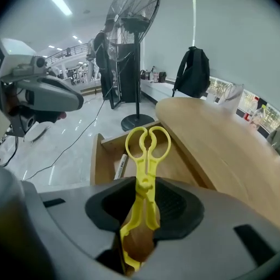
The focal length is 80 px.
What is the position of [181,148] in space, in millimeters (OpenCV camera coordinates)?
(86, 18, 158)

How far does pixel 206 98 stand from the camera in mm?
553

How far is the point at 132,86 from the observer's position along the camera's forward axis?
1.388 meters

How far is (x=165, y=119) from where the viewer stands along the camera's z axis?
0.717ft

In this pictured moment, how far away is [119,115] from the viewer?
1227mm

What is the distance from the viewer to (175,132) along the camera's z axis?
0.176 metres

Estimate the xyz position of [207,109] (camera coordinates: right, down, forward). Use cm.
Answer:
(30.4, -13.3, 28.8)

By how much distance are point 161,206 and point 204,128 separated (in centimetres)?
21.6

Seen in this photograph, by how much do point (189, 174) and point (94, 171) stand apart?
0.259 metres

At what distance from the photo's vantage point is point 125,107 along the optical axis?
1440 millimetres

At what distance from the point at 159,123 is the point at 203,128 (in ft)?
0.467

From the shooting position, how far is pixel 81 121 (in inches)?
45.41

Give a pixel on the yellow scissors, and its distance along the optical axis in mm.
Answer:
(146,159), 129 mm

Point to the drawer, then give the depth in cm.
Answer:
[99, 159], 22.5 cm

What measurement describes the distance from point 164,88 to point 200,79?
627 millimetres

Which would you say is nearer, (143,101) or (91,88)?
(143,101)

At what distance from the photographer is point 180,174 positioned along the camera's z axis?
21.7 centimetres

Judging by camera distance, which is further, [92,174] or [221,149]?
[92,174]
